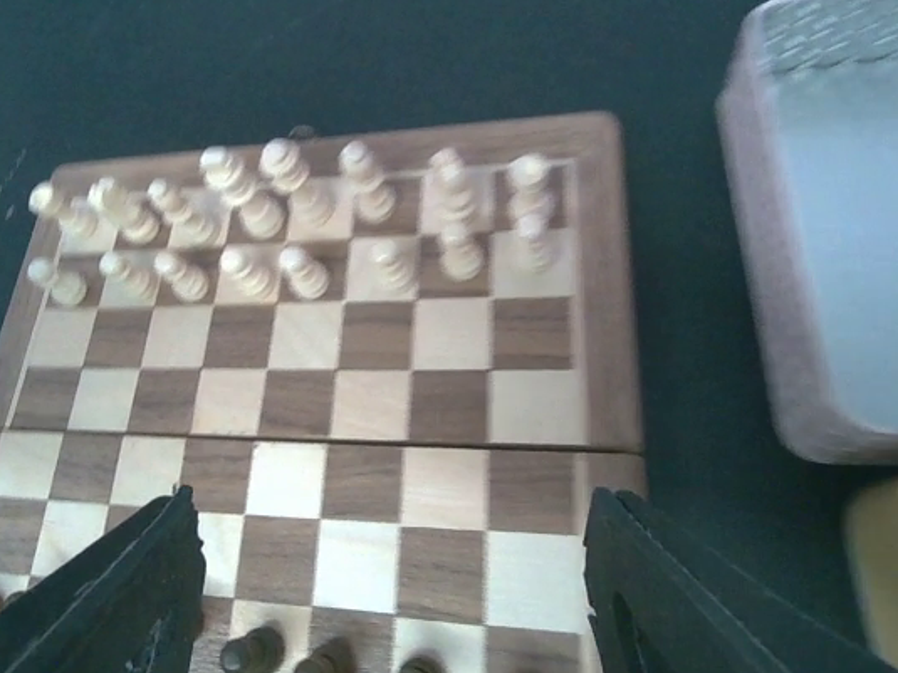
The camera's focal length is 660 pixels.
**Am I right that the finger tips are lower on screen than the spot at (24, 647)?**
no

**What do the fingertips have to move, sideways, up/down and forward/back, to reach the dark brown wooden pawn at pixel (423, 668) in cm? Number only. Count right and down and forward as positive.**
1.2, 13.2, 6.9

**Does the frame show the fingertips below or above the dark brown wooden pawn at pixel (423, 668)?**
above

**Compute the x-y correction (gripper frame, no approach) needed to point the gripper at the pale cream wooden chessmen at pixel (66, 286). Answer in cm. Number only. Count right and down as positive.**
-15.0, 5.5

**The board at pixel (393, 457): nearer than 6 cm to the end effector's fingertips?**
no

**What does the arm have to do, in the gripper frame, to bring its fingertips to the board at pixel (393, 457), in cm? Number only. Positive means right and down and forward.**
0.2, 8.8, 12.4

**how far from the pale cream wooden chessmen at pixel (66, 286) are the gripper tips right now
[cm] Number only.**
25.8

